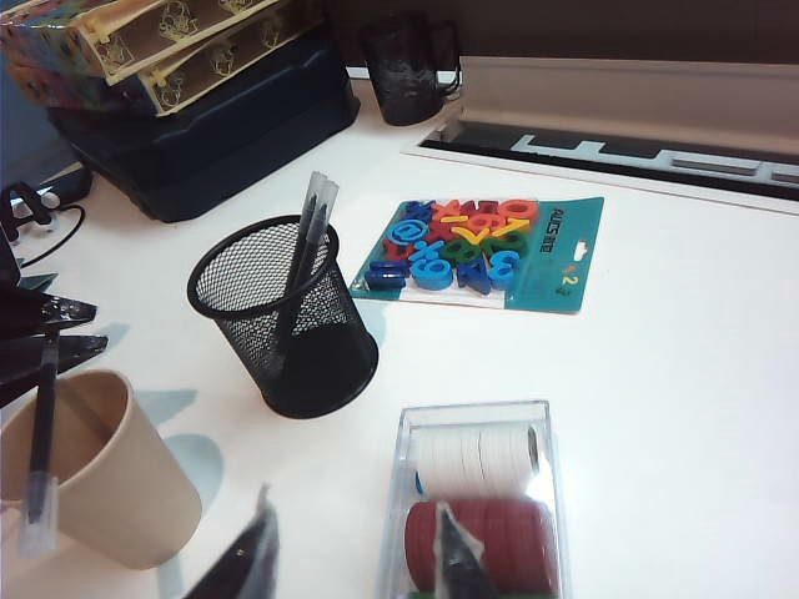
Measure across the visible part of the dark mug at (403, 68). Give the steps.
Physical span ≈ 10.3 cm
Edge pixels: (370, 79), (459, 52)
Span in pixels = √((459 − 370)² + (79 − 52)²) = 93 px
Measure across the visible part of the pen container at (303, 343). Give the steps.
Physical span ≈ 12.8 cm
Edge pixels: (236, 232), (359, 393)
Span in pixels = √((359 − 236)² + (393 − 232)²) = 203 px
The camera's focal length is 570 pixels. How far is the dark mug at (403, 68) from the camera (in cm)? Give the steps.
Depth = focal length × physical span / span in pixels = 570 × 10.3 / 93 = 63.1 cm
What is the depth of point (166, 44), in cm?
56.9
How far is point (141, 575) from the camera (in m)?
0.308
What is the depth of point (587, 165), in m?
0.498
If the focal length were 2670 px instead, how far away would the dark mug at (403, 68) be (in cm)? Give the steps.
Depth = focal length × physical span / span in pixels = 2670 × 10.3 / 93 = 295.7 cm
